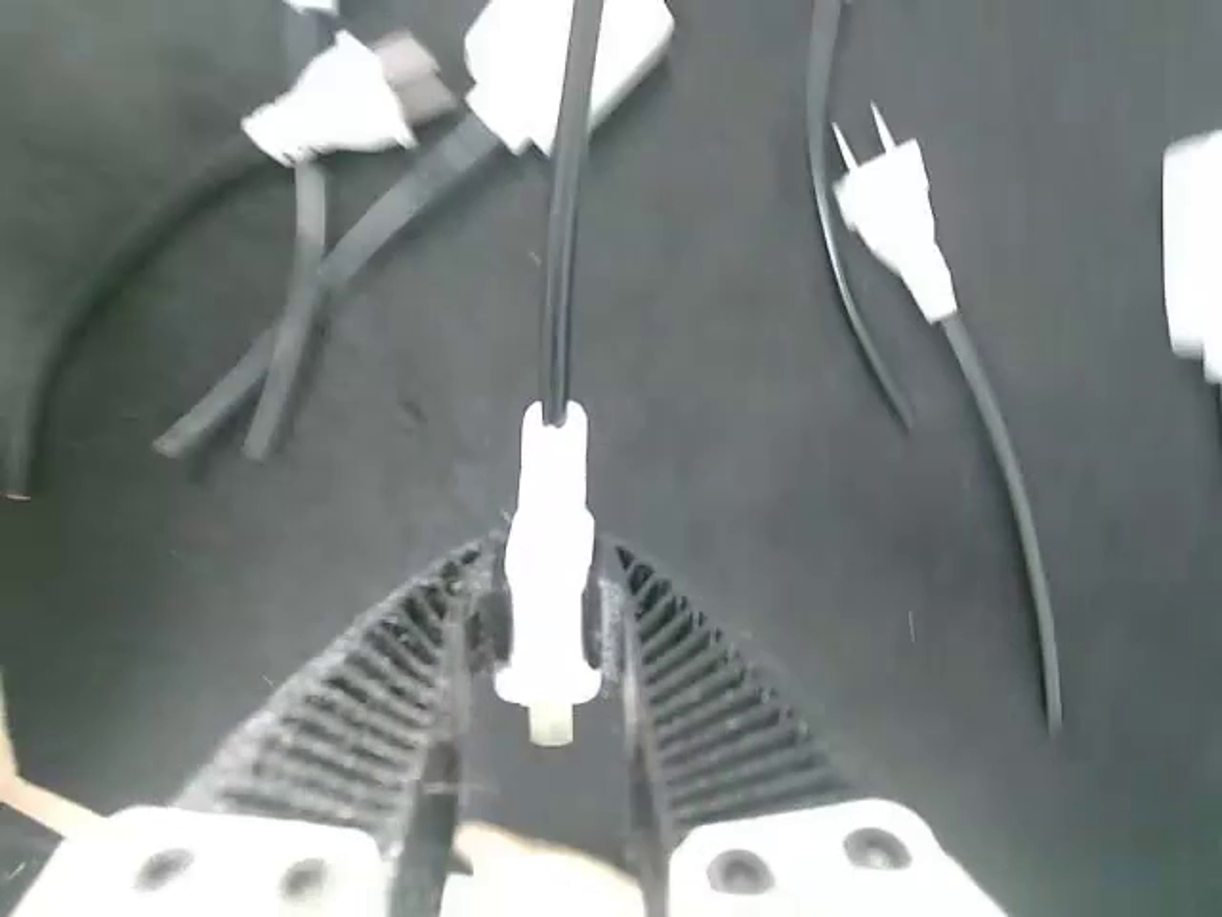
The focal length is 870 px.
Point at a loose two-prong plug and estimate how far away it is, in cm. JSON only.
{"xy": [896, 209], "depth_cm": 25.3}
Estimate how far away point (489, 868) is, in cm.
25.6
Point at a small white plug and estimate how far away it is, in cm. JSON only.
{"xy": [335, 106], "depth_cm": 24.3}
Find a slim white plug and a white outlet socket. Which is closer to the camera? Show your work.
Slim white plug: at (550, 501), depth ≈ 12.2 cm
White outlet socket: at (524, 71), depth ≈ 24.1 cm
Depths: 12.2 < 24.1
Answer: slim white plug
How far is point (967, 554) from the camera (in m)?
0.264
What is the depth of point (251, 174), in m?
0.254
